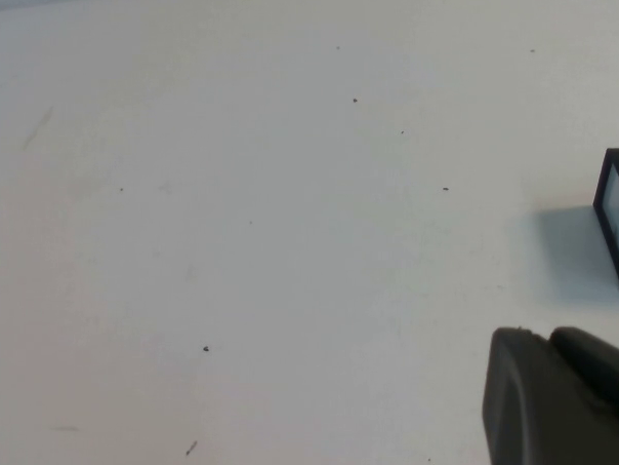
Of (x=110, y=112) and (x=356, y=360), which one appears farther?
(x=110, y=112)

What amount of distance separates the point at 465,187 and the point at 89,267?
0.21 metres

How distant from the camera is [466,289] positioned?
0.30 meters

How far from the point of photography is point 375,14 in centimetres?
51.0

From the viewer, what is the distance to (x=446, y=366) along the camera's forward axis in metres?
0.27

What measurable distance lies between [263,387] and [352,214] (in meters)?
0.12

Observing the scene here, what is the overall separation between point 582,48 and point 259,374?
1.050ft

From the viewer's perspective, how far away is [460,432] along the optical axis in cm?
24.7

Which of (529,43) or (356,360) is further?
(529,43)

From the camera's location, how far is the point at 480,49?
0.45 meters

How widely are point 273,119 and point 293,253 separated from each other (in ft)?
0.41

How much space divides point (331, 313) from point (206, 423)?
78 millimetres

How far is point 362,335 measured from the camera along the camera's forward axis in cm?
28.9

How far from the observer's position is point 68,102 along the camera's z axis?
0.47 m

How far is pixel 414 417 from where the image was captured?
0.26 m

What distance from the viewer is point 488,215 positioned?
0.33m

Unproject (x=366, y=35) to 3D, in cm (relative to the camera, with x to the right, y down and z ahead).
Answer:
(4.4, -15.3, 48.6)

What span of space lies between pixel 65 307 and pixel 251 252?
103mm

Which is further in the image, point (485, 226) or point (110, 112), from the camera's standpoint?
point (110, 112)

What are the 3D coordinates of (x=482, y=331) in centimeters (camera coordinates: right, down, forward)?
(7.8, 4.4, 28.1)

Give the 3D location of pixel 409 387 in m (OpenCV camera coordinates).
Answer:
(0.043, 0.067, 0.266)
